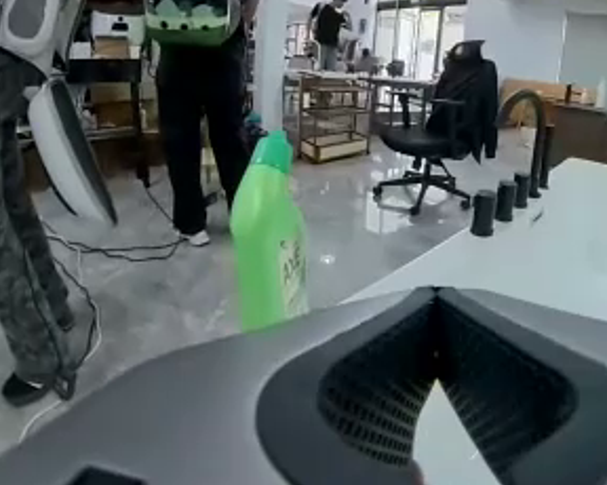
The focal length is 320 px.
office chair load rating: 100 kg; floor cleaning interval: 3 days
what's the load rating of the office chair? The office chair is rated for 100 kg.
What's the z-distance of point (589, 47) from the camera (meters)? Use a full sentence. Point (589, 47) lies at roughly 2.76 metres from the camera.
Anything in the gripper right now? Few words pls Nothing clearly held
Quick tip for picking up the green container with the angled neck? Grip the body, keep it upright
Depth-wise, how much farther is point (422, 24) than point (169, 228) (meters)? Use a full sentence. Depth-wise, point (422, 24) exceeds point (169, 228) by 2.04 metres.
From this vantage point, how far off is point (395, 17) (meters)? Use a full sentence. Point (395, 17) lies at roughly 3.98 metres from the camera.
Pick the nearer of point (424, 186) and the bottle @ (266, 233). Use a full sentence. In this photo, of point (424, 186) and the bottle @ (266, 233), the one closer to the camera is the bottle @ (266, 233).
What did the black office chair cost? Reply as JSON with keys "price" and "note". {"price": null, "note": "can't tell the price from the photo"}
